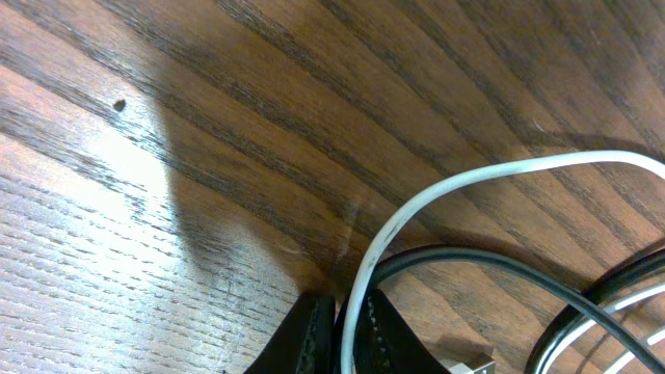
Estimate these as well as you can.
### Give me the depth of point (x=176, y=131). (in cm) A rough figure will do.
Point (x=176, y=131) sits about 7 cm away.

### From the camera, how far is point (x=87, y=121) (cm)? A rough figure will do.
Roughly 7 cm.

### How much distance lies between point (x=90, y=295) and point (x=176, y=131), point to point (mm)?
49 mm or so.

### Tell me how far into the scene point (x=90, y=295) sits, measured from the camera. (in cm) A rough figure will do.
Roughly 8 cm from the viewpoint.

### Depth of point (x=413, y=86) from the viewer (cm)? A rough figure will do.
Estimated at 7 cm.

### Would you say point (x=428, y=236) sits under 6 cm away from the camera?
nope

